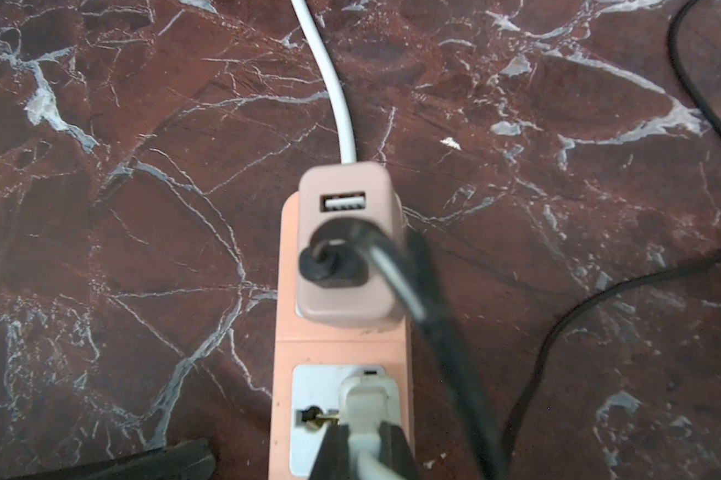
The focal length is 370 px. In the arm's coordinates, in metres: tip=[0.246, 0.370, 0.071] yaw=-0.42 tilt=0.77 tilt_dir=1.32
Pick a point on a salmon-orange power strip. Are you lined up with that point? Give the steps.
Salmon-orange power strip: at (283, 364)
Where the gripper would land, going straight down: (365, 444)
Error right in the picture ~ -0.036 m
Error up in the picture ~ 0.017 m
Picture right, in the arm's axes = (cos(yaw), sin(yaw)) = (cos(-0.42), sin(-0.42)) = (0.913, -0.408)
Picture up, in the arm's axes = (-sin(yaw), cos(yaw)) = (0.408, 0.913)
Move = error right * picture right + error up * picture up = -0.036 * (0.913, -0.408) + 0.017 * (0.408, 0.913) = (-0.026, 0.030) m
Target = tip + move = (0.246, 0.370) + (-0.026, 0.030) = (0.220, 0.400) m
Length of the move = sqrt((-0.026)**2 + 0.030**2) = 0.040 m
Lined up (within 0.02 m)? 0.040 >= 0.02, so no
